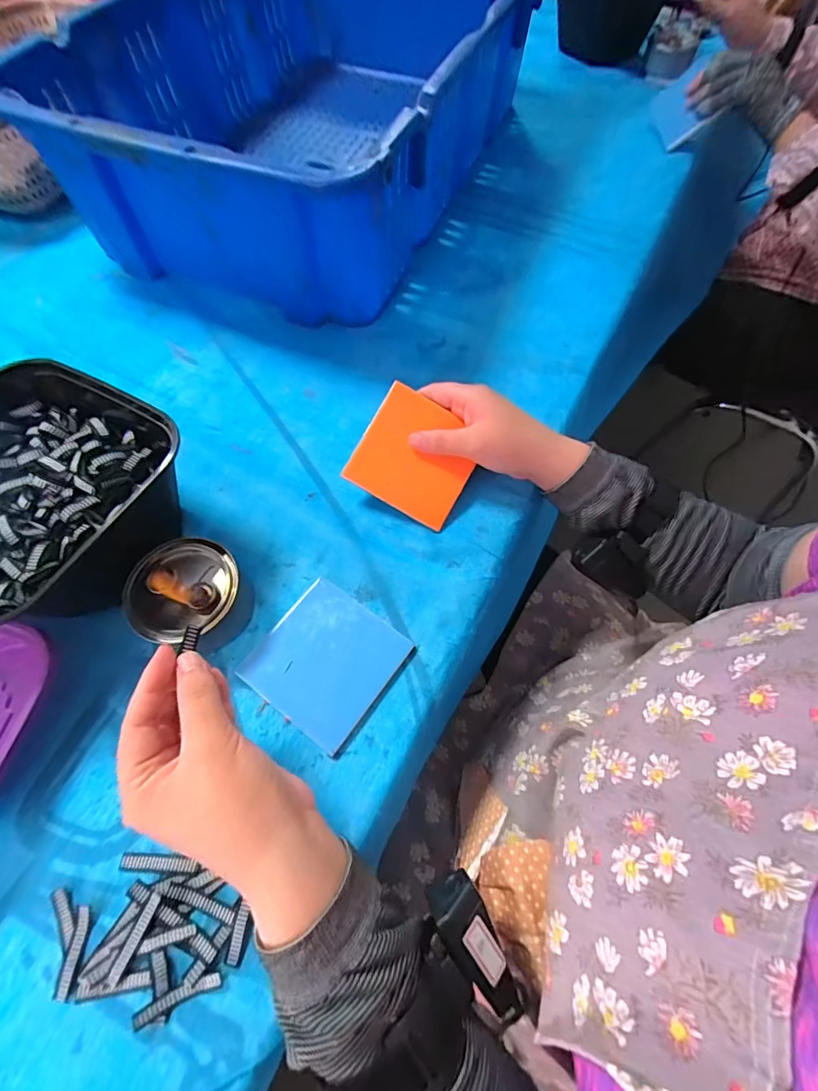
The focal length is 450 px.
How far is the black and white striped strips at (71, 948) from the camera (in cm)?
27.8
